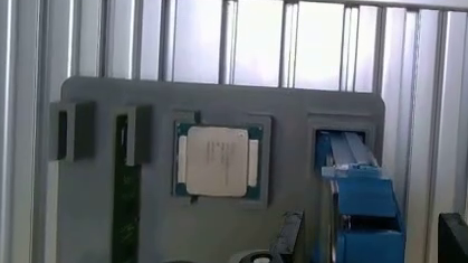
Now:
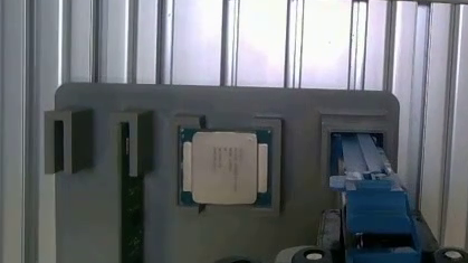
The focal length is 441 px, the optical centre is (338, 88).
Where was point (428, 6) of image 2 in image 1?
[417, 12]
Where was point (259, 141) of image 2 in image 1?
[250, 137]
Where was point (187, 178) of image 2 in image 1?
[181, 170]
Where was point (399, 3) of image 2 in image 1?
[389, 10]
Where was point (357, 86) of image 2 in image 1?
[349, 87]
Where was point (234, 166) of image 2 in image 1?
[227, 160]
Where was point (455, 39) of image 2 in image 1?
[442, 44]
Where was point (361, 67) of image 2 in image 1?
[352, 69]
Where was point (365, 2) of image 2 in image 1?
[357, 8]
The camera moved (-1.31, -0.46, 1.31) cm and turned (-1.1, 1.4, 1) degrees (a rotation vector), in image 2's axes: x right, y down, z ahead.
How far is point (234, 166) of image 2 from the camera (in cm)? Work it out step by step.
In image 1: (227, 160)
Lens distortion: small
Without the rotation = (227, 160) rotated by (1.1, -1.4, -1) degrees = (217, 154)
Parallax in x = 217 - 234 = -17 px
Pixels from centre = 217 - 338 = -121 px
Depth = (focal length × move right - pixels from centre × move ahead) / parallax = (441 × (-1.31) - (-121) × 1.31) / (-17) = (-577.71 - (-158.51)) / (-17) = -419.2 / (-17) = 24.7 cm
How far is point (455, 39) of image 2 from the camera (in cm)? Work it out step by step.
In image 1: (442, 44)
Lens distortion: small
Without the rotation = (442, 44) rotated by (1.1, -1.4, -1) degrees = (430, 34)
Parallax in x = 430 - 455 = -25 px
Pixels from centre = 430 - 338 = 92 px
Depth = (focal length × move right - pixels from centre × move ahead) / parallax = (441 × (-1.31) - 92 × 1.31) / (-25) = (-577.71 - 120.52) / (-25) = -698.23 / (-25) = 27.9 cm
